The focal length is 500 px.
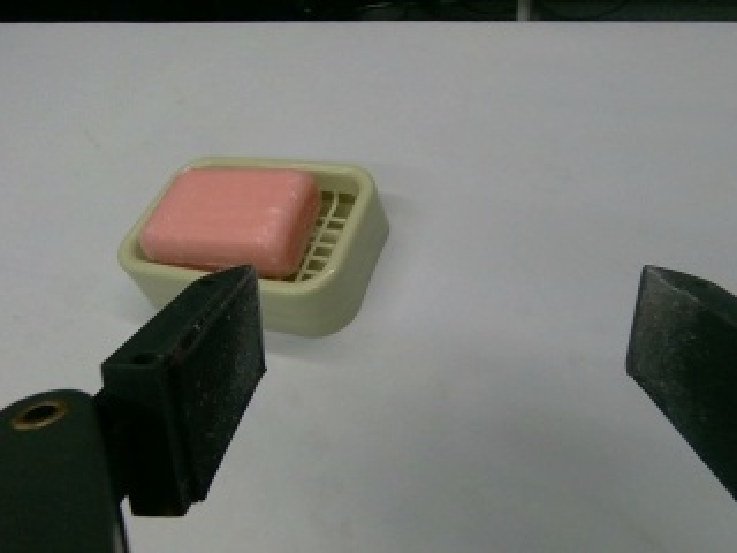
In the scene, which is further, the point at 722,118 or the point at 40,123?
the point at 40,123

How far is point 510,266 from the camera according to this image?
239 millimetres

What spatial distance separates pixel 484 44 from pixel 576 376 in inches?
10.64

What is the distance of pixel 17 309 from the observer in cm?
29.6

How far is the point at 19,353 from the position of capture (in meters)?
0.275

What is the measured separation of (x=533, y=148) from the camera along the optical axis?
0.937 ft

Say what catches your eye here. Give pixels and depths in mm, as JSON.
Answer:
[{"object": "cream slatted soap dish", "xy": [348, 261], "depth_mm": 228}]

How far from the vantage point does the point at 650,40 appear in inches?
12.89

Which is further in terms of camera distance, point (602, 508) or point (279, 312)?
point (279, 312)

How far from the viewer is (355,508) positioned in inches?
7.41

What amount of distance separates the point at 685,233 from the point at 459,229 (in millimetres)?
109

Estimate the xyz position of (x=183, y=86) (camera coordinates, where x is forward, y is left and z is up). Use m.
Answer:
(0.419, 0.151, 0.155)

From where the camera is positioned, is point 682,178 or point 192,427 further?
point 682,178

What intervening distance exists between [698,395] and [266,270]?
7.26 inches

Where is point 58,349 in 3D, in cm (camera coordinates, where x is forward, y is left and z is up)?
(27.0, 16.0, -3.8)

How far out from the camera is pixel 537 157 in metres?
0.280

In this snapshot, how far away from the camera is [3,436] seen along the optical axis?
0.204ft

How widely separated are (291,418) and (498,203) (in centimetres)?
15.1
